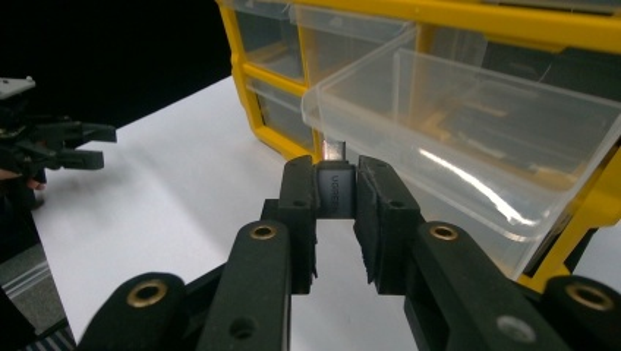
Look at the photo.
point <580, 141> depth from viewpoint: 14.1 centimeters
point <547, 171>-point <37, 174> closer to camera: Point <547, 171>
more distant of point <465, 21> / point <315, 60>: Point <315, 60>
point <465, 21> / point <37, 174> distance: 46.4 centimeters
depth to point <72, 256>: 35.9 centimeters
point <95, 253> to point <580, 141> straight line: 43.5 centimeters
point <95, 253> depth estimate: 35.8 centimeters
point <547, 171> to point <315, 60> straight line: 20.3 centimeters
